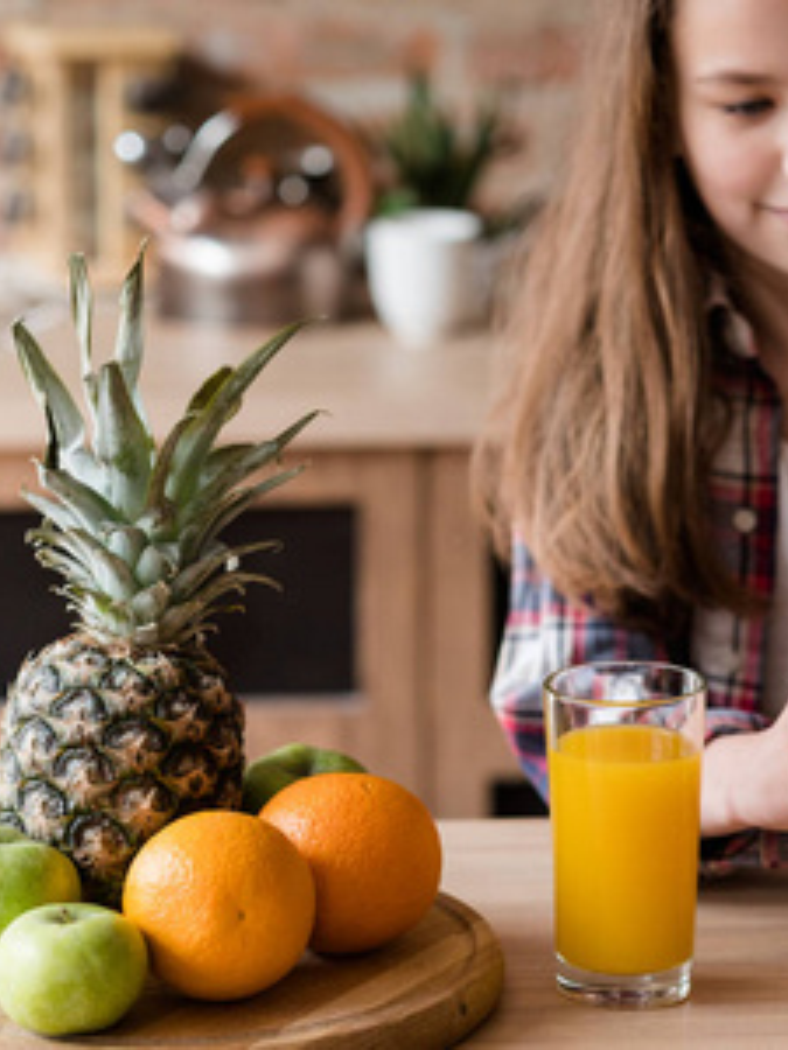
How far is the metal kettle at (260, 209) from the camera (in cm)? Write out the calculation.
Edges: (126, 205), (372, 205)
Physical size ≈ 30.7 cm
Size in the image = 372 − 126 = 246 px
Focal length ≈ 2080 px
Depth = focal length × physical size ÷ size in the image = 2080 × 30.7 ÷ 246 = 259.6 cm
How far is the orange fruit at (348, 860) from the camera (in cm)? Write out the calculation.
Edges: (324, 773), (390, 942)
Physical size ≈ 9.2 cm
Size in the image = √((390 − 324)² + (942 − 773)²) = 181 px
Depth = focal length × physical size ÷ size in the image = 2080 × 9.2 ÷ 181 = 105.7 cm
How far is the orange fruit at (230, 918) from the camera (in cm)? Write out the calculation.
Edges: (121, 906), (316, 906)
Physical size ≈ 9.3 cm
Size in the image = 316 − 121 = 195 px
Depth = focal length × physical size ÷ size in the image = 2080 × 9.3 ÷ 195 = 99.2 cm
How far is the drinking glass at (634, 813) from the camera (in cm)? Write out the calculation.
Edges: (623, 661), (623, 1005)
Physical size ≈ 17.3 cm
Size in the image = 1005 − 661 = 344 px
Depth = focal length × physical size ÷ size in the image = 2080 × 17.3 ÷ 344 = 104.6 cm
